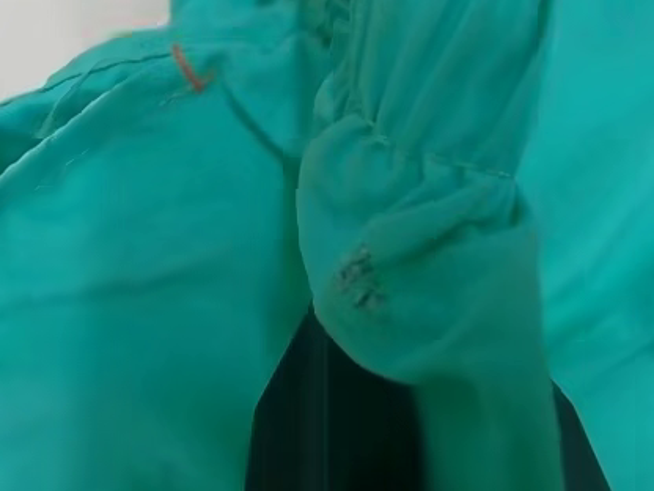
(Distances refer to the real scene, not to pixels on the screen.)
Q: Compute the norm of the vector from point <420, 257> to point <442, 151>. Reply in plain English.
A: Close to 1.3 centimetres.
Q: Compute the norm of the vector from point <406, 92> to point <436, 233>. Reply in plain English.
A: Close to 1.9 centimetres.
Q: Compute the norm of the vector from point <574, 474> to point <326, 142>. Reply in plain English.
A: Close to 4.6 centimetres.
